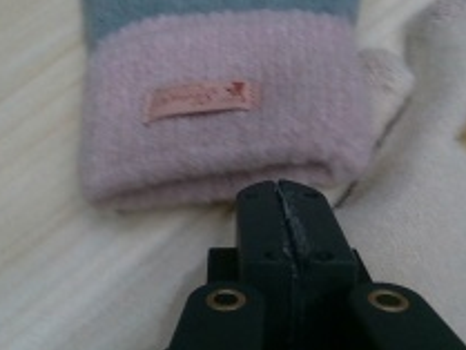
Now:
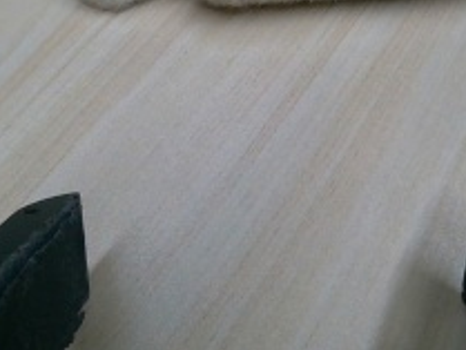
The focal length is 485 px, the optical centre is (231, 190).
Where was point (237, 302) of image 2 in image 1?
out of view
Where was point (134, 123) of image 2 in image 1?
out of view
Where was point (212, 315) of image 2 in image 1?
out of view
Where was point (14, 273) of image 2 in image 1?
on the gripper
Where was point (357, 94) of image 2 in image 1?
out of view
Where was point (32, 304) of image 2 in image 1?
on the gripper
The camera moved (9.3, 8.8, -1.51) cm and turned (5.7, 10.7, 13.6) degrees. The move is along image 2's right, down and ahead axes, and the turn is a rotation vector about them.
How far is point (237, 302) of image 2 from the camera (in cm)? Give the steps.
Same point in image 1: out of view, so can't triangulate
Depth by eye ≈ 10.1 cm
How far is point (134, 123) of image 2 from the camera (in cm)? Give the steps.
Same point in image 1: out of view, so can't triangulate
Depth by eye ≈ 12.3 cm
